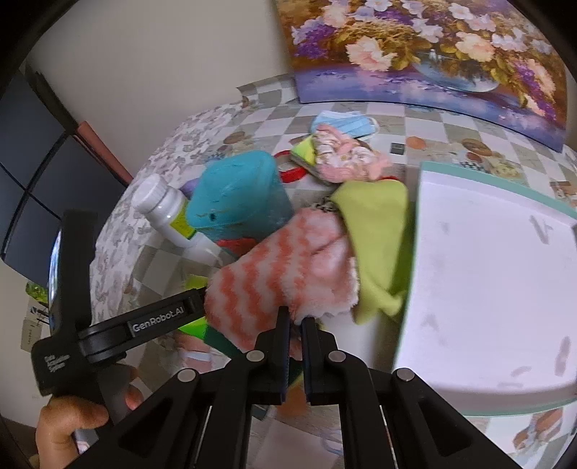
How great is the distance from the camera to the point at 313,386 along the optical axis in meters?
0.064

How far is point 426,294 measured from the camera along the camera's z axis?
0.165 metres

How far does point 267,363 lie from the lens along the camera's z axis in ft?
0.240

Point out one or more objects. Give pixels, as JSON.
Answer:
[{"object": "white bin", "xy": [487, 281]}]

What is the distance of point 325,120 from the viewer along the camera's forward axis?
0.291 m

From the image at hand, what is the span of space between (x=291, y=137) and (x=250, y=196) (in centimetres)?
22.5

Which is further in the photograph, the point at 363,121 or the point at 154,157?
the point at 154,157

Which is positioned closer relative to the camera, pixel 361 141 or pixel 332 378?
pixel 332 378

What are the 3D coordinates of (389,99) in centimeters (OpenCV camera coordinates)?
(17.7, -28.2, 30.1)

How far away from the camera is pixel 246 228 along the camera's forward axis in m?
0.177

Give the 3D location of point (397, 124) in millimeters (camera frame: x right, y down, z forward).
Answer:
(164, -201, 273)

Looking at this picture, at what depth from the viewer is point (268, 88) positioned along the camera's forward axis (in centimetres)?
41.5

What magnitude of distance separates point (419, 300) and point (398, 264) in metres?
0.037

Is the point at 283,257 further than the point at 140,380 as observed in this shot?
No

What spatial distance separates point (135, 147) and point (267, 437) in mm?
1358

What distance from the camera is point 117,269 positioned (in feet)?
1.104

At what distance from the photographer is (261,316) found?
0.122 metres

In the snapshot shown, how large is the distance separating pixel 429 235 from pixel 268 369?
0.632ft
